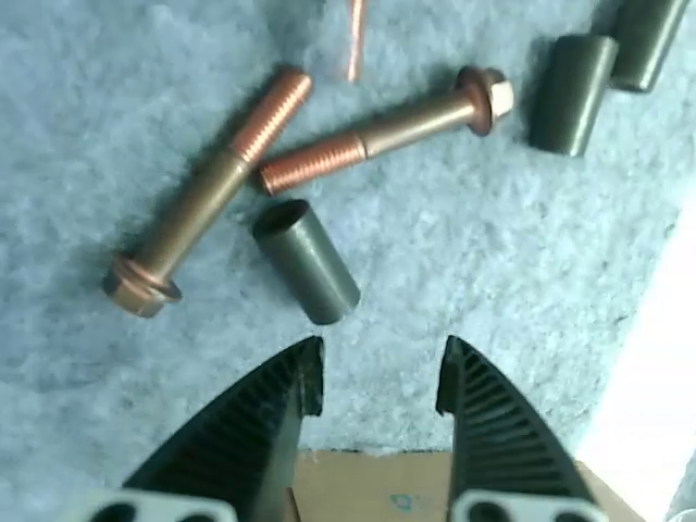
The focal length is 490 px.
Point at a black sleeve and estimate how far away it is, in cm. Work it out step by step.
Location: (306, 261)
Edges: (271, 204), (340, 319)
Size in the image = √((340 − 271)² + (319 − 204)²) = 134 px
True size ≈ 3.9 cm
Distance = focal length × true size ÷ size in the image = 490 × 3.9 ÷ 134 = 14.3 cm
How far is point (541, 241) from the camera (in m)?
0.181
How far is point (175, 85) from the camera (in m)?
0.121
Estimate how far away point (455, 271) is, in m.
0.171
